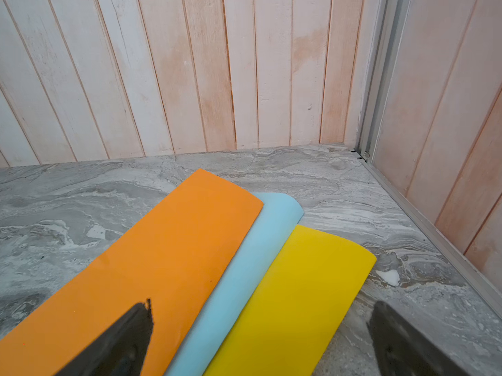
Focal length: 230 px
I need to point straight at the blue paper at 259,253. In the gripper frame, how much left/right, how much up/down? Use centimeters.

left 0.5 cm / down 8.7 cm

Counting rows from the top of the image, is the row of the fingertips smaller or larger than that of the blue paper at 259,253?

larger

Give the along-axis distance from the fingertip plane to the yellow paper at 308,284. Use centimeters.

9.4 cm

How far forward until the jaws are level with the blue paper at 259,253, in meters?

0.132 m

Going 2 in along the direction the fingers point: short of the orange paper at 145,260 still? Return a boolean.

true

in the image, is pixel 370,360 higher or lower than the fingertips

lower

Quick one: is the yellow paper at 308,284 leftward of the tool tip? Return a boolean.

false

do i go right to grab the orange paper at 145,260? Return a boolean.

false

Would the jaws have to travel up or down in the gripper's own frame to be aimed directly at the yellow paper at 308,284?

down

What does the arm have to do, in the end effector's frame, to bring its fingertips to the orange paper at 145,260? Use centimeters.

left 11.2 cm / down 6.9 cm / forward 10.2 cm

